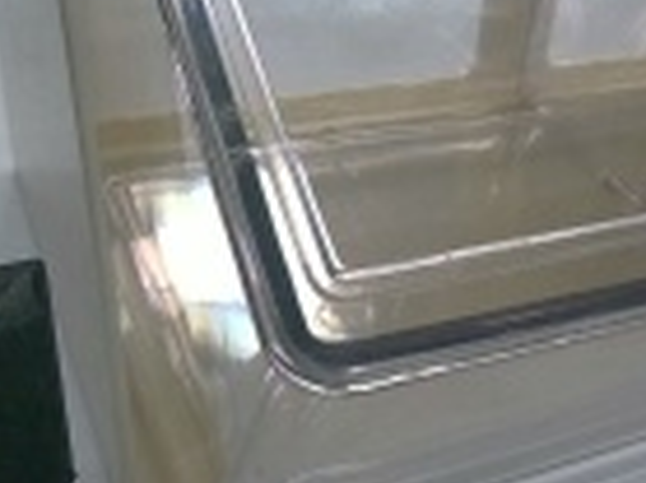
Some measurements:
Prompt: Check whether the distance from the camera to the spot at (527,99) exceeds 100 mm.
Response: Yep.

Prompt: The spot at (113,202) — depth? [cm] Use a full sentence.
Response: From the lens, the spot at (113,202) is about 14 cm away.

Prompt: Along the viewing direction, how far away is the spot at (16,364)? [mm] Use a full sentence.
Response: Along the camera's viewing axis, the spot at (16,364) is 84 mm out.

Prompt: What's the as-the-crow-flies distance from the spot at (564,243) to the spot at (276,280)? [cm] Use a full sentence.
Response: The direct distance between the spot at (564,243) and the spot at (276,280) works out to 3 cm.

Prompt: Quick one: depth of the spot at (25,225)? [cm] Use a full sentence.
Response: The spot at (25,225) is at a depth of 23 cm.

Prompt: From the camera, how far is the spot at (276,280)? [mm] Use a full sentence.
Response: From where the picture was taken, the spot at (276,280) is about 83 mm away.

